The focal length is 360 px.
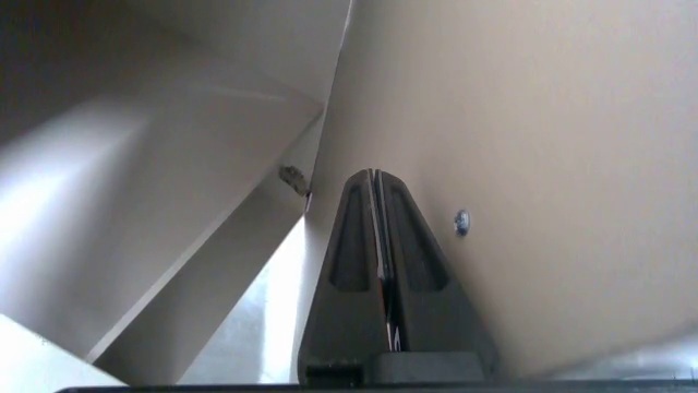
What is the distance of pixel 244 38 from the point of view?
16.55 inches
